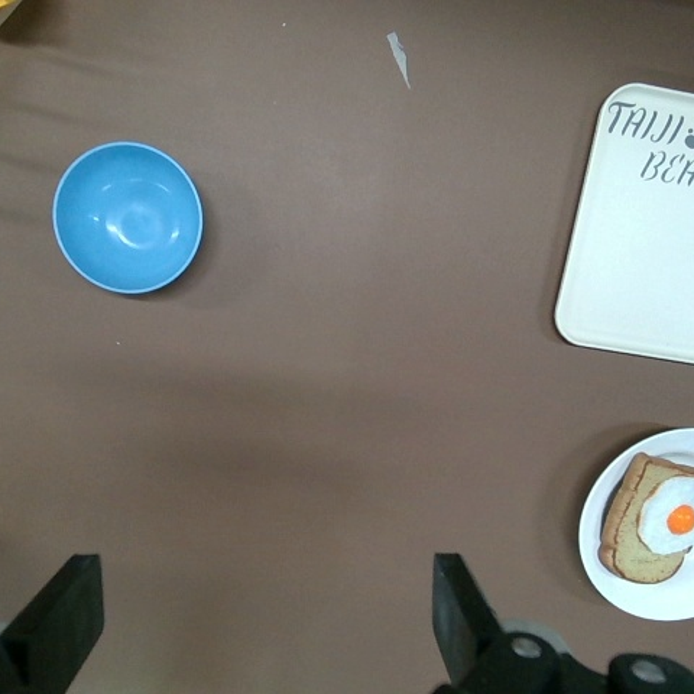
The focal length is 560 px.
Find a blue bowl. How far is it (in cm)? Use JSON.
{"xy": [129, 217], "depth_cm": 53.9}
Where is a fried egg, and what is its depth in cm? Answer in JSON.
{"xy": [678, 512], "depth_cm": 58.2}
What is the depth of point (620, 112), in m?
0.553
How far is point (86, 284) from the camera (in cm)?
56.1
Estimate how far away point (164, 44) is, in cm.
52.9
